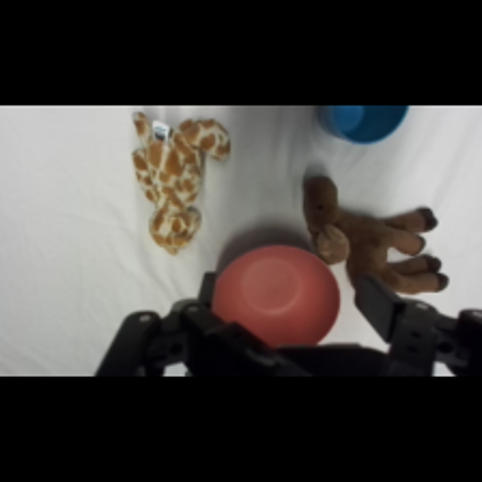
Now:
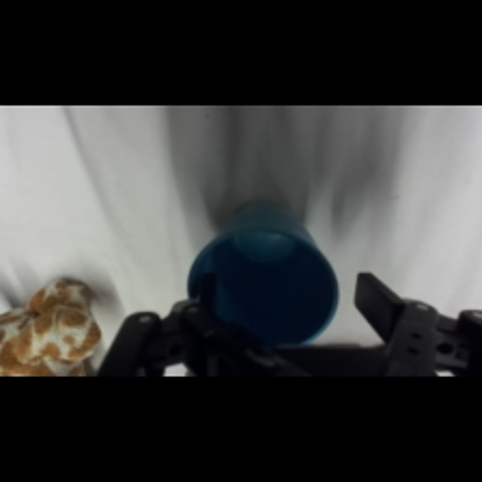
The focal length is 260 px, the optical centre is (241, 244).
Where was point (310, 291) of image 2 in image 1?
[374, 129]
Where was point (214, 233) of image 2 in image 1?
[308, 108]
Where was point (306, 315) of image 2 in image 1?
[373, 135]
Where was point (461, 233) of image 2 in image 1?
[448, 140]
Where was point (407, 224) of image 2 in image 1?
[421, 128]
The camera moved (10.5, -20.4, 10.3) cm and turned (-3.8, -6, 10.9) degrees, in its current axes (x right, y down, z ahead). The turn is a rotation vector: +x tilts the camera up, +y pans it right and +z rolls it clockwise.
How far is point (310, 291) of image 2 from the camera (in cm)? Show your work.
Match in image 1: (374, 129)
Lens distortion: small
Corrected for the turn = (374, 129) rotated by (3.8, 6, -10.9) degrees = (387, 72)
Shift in y = 72 - 291 = -219 px
Pixels from centre = 72 - 244 = -172 px
Depth = (focal length · move down - pixels from centre · move ahead) / shift = (260 · (-20.4) - (-172) · 10.3) / (-219) = (-5304 - (-1771.6)) / (-219) = -3532.4 / (-219) = 16.1 cm
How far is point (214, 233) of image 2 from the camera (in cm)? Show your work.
Match in image 1: (308, 108)
Lens distortion: small
Corrected for the turn = (308, 108) rotated by (3.8, 6, -10.9) degrees = (310, 67)
Shift in y = 67 - 233 = -166 px
Pixels from centre = 67 - 244 = -177 px
Depth = (focal length · move down - pixels from centre · move ahead) / shift = (260 · (-20.4) - (-177) · 10.3) / (-166) = (-5304 - (-1823.1)) / (-166) = -3480.9 / (-166) = 21.0 cm
